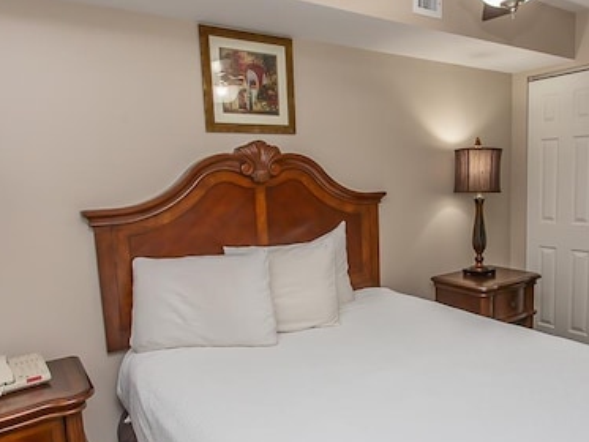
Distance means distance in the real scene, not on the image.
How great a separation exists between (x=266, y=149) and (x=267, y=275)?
688 mm

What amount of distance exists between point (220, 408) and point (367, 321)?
95 cm

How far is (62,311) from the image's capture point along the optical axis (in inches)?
86.6

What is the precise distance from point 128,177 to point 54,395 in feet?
3.21

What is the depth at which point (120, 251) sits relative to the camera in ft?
7.51

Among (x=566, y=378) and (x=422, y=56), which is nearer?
(x=566, y=378)

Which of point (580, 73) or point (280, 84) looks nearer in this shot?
point (280, 84)

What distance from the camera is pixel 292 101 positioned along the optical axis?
2.70m

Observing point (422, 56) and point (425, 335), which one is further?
point (422, 56)

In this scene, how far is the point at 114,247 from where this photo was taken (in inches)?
89.5

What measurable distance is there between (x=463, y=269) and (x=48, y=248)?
2549mm

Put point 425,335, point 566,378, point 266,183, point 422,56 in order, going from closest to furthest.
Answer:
1. point 566,378
2. point 425,335
3. point 266,183
4. point 422,56

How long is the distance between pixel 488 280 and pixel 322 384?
178 centimetres

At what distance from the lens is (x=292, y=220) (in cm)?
269

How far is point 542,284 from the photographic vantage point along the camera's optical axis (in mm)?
3532

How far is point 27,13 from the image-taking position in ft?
6.96

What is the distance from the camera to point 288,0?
2151 mm

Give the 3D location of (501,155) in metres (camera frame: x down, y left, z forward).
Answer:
(-0.47, -1.48, 3.41)

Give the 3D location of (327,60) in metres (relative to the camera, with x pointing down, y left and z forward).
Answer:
(-0.88, -0.20, 2.82)

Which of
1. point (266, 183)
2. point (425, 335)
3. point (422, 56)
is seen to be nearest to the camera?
point (425, 335)

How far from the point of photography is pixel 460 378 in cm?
157

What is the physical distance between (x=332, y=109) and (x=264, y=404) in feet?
5.96

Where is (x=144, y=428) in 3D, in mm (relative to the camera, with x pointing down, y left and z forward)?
(724, 509, 1789)
